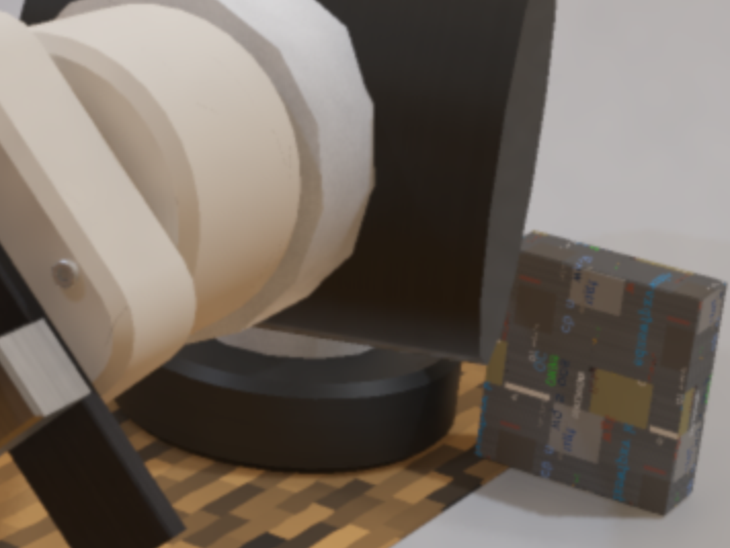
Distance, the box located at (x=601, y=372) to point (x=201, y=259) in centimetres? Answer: Looks like 43.1 centimeters.
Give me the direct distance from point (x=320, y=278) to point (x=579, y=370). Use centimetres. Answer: Just about 35.7 centimeters.
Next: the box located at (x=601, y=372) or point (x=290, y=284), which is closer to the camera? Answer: Point (x=290, y=284).
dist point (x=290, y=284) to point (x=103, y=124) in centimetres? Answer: Best guess: 6.8 centimeters.
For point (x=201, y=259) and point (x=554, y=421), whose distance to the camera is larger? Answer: Probably point (x=554, y=421).
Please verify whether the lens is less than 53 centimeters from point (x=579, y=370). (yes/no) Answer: no
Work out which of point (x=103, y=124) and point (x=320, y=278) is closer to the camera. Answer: That would be point (x=103, y=124).
